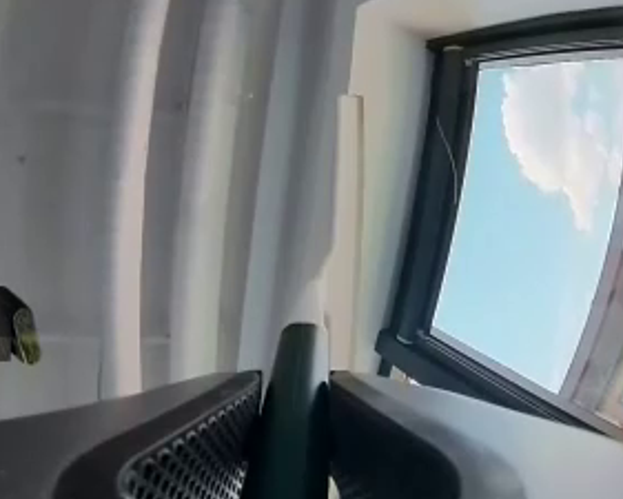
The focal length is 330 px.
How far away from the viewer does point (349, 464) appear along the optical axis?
0.286ft

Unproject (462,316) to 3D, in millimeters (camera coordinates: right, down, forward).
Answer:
(385, 174, 828)

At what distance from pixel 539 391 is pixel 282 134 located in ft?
2.47

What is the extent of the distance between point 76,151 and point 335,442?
0.99 metres

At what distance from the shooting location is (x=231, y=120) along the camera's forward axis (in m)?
0.68

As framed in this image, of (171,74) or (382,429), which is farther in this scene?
(171,74)

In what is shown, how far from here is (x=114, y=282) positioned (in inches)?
25.62

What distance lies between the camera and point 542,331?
2.234 ft

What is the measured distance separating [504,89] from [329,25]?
440 mm

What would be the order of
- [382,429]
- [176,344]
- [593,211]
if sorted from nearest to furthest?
[382,429], [593,211], [176,344]

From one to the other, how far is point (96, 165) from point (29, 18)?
0.51 metres

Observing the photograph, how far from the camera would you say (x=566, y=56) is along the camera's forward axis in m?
0.49

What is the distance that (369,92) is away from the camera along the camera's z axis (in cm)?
64.2

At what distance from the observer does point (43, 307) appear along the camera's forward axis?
83.3cm

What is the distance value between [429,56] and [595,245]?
21.97 inches

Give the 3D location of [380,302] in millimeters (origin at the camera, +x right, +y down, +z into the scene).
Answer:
(169, 133, 828)

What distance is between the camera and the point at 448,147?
732 mm

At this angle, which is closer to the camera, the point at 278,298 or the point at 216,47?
the point at 216,47

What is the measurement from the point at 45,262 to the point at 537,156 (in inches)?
51.15

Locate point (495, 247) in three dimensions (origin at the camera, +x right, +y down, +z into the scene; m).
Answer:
(0.449, 0.001, 0.773)

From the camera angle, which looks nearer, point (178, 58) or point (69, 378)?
point (178, 58)

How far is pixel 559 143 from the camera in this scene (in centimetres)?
62.1

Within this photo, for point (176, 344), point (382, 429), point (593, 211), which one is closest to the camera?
point (382, 429)
